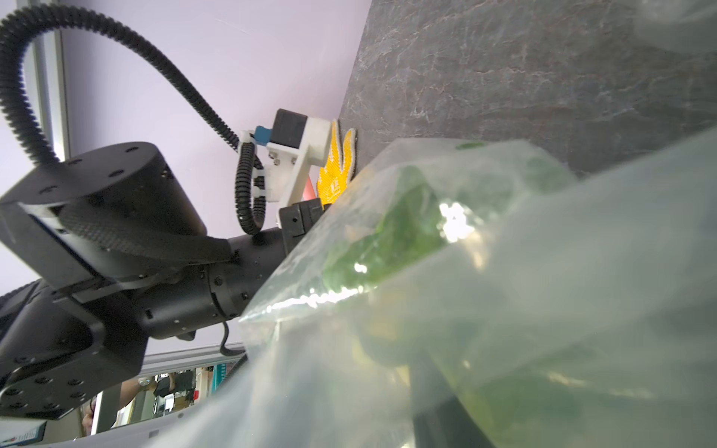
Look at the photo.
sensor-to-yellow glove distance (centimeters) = 41.5
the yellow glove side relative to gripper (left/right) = left
